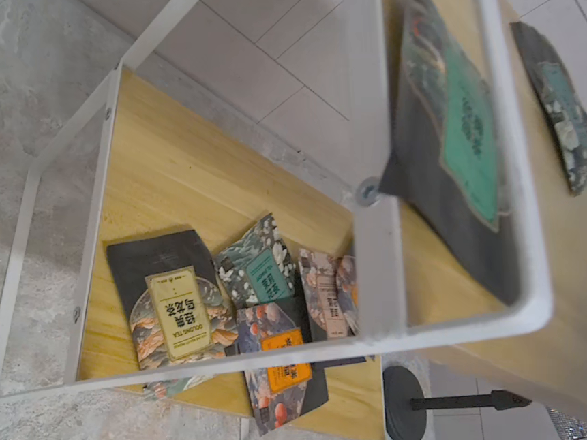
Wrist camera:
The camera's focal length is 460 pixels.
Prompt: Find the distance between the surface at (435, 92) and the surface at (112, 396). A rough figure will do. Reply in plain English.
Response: Taking depth into account, the surface at (435, 92) and the surface at (112, 396) are 35 cm apart.

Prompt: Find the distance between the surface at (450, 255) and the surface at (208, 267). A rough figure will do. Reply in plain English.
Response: Taking depth into account, the surface at (450, 255) and the surface at (208, 267) are 18 cm apart.

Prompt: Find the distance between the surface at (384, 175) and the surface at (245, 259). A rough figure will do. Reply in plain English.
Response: Taking depth into account, the surface at (384, 175) and the surface at (245, 259) are 20 cm apart.

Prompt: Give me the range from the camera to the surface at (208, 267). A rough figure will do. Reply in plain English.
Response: Along the camera's viewing axis, the surface at (208, 267) is 29 cm out.

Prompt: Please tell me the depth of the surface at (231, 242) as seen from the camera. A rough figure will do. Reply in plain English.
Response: Measured from the camera, the surface at (231, 242) is 32 cm away.

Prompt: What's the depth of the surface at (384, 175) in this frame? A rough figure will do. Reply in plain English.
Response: The surface at (384, 175) appears at a camera distance of 13 cm.

